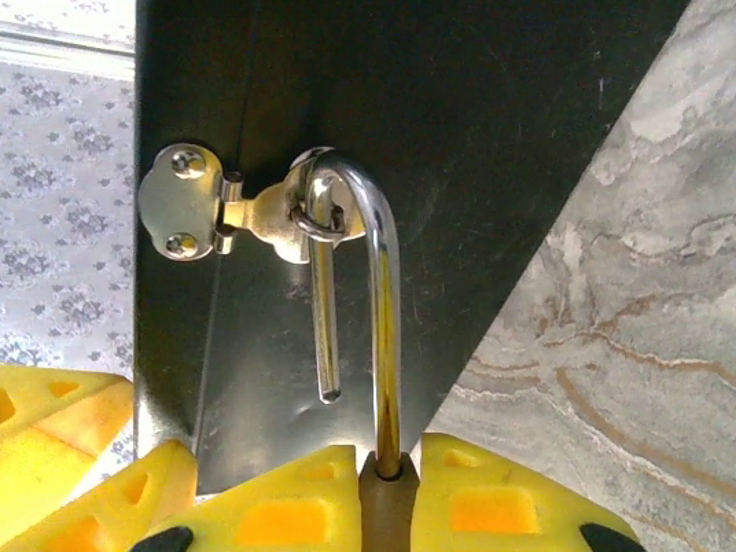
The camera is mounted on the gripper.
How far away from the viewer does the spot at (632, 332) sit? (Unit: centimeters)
Roughly 9.9 cm from the viewpoint.
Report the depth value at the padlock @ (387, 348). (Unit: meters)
Its depth is about 0.079 m.
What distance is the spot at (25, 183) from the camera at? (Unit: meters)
0.690 m.
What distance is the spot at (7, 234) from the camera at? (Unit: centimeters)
It's roughly 66.9 cm from the lens.
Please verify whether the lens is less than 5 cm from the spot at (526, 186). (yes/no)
No.
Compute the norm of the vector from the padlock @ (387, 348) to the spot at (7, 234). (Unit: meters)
Just about 0.745 m.
